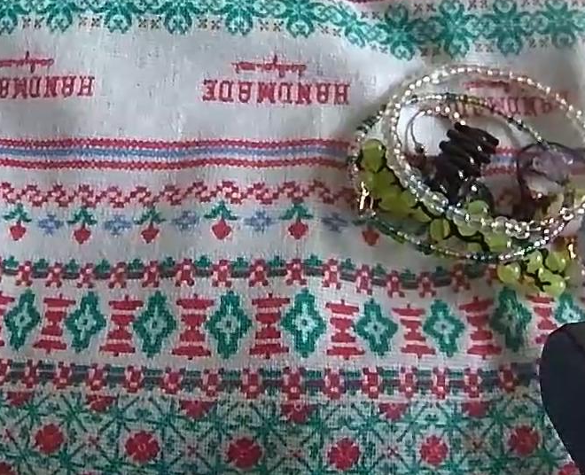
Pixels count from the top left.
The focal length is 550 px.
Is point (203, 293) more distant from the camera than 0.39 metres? no
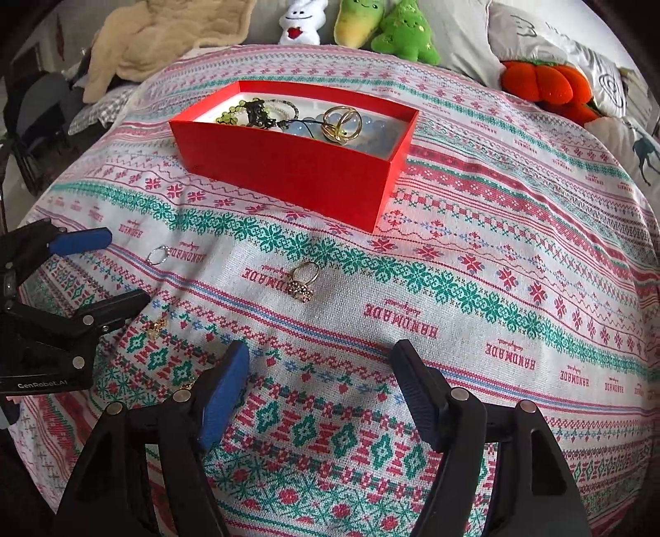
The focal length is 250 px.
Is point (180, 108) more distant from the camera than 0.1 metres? yes
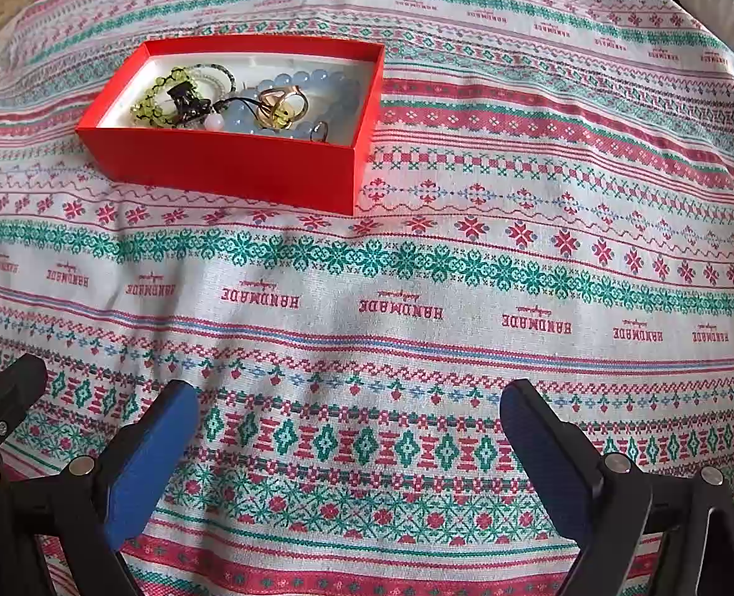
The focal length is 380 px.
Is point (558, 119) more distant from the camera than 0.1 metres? yes
